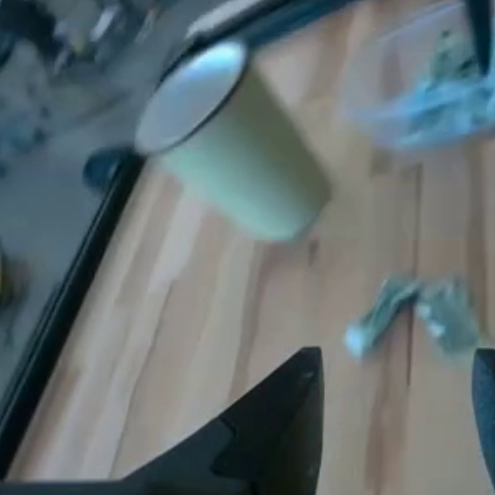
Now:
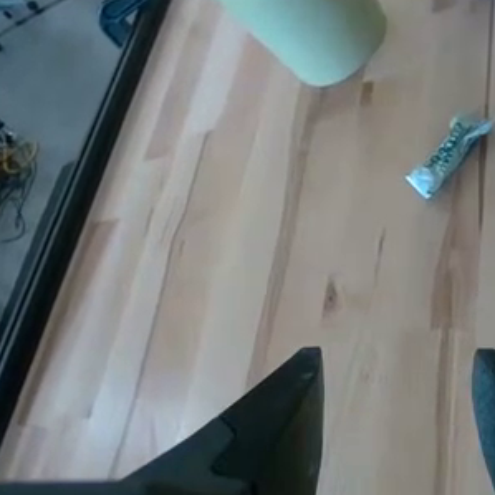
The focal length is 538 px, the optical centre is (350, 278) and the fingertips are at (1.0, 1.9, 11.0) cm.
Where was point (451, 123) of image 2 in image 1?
[382, 283]
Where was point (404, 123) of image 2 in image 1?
[343, 281]
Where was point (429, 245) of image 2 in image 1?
[363, 403]
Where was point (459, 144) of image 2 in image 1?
[388, 304]
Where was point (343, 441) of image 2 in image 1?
out of view
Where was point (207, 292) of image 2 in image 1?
[163, 440]
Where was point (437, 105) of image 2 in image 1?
[372, 265]
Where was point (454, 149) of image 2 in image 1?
[384, 309]
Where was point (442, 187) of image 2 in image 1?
[374, 345]
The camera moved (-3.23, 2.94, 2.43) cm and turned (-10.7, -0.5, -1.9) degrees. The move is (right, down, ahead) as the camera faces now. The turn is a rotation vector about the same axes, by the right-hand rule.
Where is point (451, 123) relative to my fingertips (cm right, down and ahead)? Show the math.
Match in image 1: (382, 283)
Lens distortion: small
With the camera's turn undone = (382, 283) rotated by (10.7, 0.5, 1.9) degrees = (389, 183)
Shift in x = 389 - 451 = -62 px
Pixels from centre = 389 - 350 = 39 px
Depth = (focal length * move right - pixels from centre * move ahead) / shift = (538 * (-3.23) - 39 * 2.43) / (-62) = (-1737.74 - 94.77) / (-62) = -1832.51 / (-62) = 29.6 cm
Right of the camera = (x - centre x) * depth / focal length = (451 - 350) * 29.6 / 538 = 5.6 cm
Down from the camera = (y - centre y) * depth / focal length = (123 - 278) * 29.6 / 538 = -8.5 cm
Offset = (right, down, depth) - fingertips = (5.6, -8.5, 29.6) - (1.0, 1.9, 11.0) = (4.6, -10.4, 18.6) cm
Would the fingertips close on that exact spot? no
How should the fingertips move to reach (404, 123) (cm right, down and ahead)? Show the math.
Match in image 1: (343, 281)
Lens distortion: small
With the camera's turn undone = (343, 281) rotated by (10.7, 0.5, 1.9) degrees = (349, 179)
Shift in y = 179 - 123 = 56 px
Pixels from centre = 179 - 278 = -99 px
Depth = (focal length * move down - pixels from centre * move ahead) / shift = (538 * 2.94 - (-99) * 2.43) / 56 = (1581.72 - (-240.57)) / 56 = 1822.29 / 56 = 32.5 cm
Right of the camera = (x - centre x) * depth / focal length = (404 - 350) * 32.5 / 538 = 3.3 cm
Down from the camera = (y - centre y) * depth / focal length = (123 - 278) * 32.5 / 538 = -9.4 cm
Offset = (right, down, depth) - fingertips = (3.3, -9.4, 32.5) - (1.0, 1.9, 11.0) = (2.3, -11.3, 21.5) cm
Would the fingertips close on that exact spot? no
